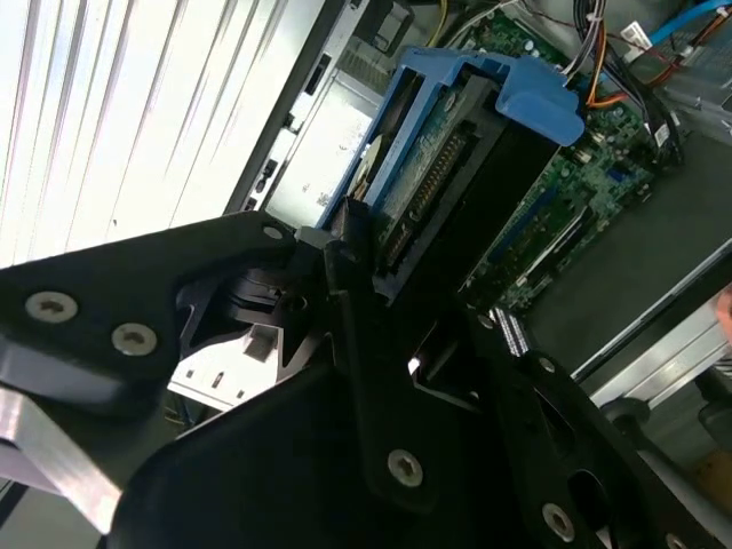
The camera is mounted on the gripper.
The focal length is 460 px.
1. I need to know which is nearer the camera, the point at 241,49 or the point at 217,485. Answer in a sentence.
From the camera's viewpoint, the closer of the point at 241,49 and the point at 217,485 is the point at 217,485.
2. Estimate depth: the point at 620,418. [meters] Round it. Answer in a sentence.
In camera coordinates, the point at 620,418 has a depth of 0.66m.
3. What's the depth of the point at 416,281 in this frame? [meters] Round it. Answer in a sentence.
The distance from the camera to the point at 416,281 is 0.12m.
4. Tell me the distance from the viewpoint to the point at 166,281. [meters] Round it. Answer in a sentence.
Looking through the camera, the point at 166,281 is about 0.08m away.
